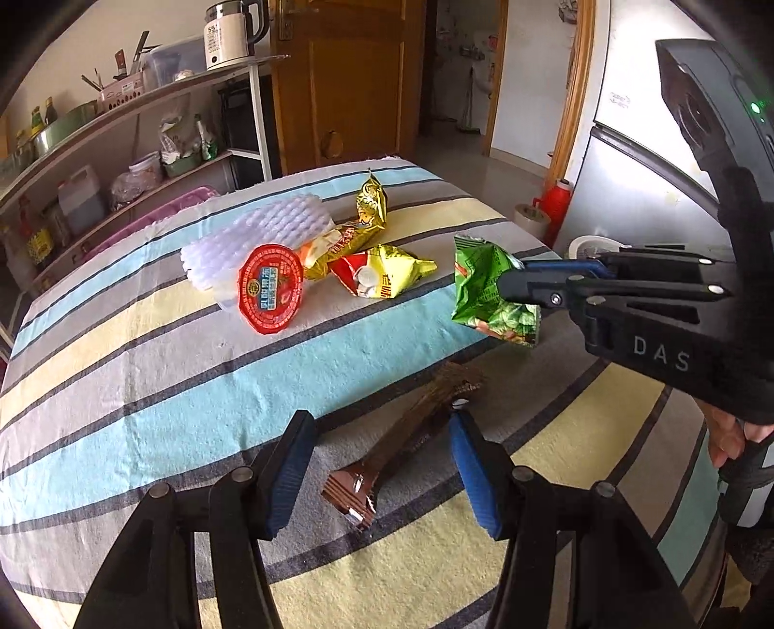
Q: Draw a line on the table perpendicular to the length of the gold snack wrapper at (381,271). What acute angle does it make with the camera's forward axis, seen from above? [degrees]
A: 4°
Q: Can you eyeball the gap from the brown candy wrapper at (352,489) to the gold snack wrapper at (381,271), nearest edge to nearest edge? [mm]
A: 49mm
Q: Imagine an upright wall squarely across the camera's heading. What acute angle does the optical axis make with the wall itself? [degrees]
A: 43°
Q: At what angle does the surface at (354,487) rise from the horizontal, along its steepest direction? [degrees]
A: 19°
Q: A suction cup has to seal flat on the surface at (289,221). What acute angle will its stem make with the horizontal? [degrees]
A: 57°
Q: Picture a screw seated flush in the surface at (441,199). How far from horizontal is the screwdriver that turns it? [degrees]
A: 90°
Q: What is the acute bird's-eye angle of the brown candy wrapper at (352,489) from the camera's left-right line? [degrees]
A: 50°
